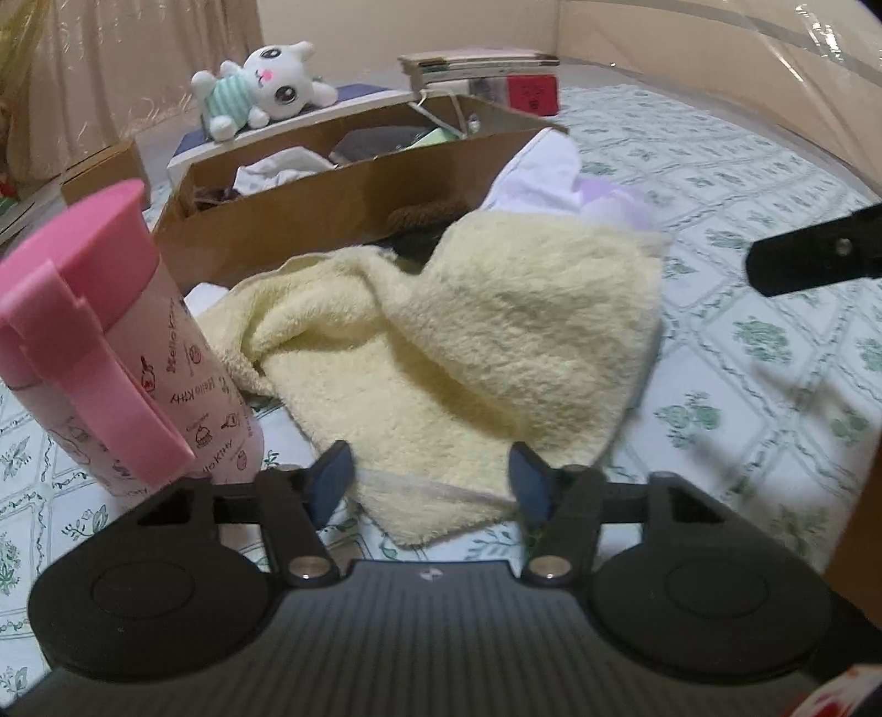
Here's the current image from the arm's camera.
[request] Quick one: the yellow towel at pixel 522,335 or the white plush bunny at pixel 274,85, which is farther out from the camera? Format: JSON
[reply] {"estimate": "white plush bunny"}
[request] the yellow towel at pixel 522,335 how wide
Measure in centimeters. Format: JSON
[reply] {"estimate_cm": 10.0}
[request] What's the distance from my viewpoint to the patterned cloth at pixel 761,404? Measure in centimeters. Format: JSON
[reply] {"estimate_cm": 17.0}
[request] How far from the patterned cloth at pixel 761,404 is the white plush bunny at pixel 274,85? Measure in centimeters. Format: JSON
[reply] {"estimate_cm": 59.4}
